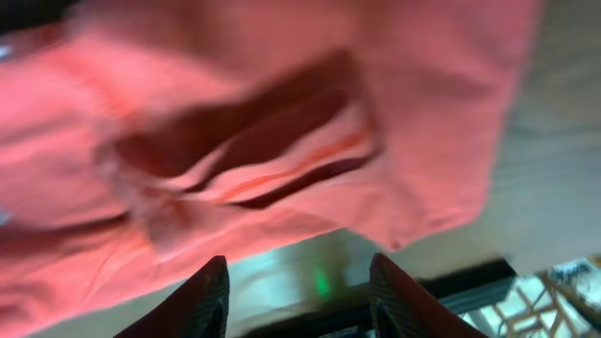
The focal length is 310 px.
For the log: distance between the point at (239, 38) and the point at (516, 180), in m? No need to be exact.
0.25 m
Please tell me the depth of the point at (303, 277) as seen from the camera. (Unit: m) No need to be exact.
0.28 m
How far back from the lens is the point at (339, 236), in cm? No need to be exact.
25 cm
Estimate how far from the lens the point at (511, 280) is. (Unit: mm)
329 mm
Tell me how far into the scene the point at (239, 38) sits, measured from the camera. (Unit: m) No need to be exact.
0.13 m
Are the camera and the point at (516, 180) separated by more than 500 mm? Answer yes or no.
no
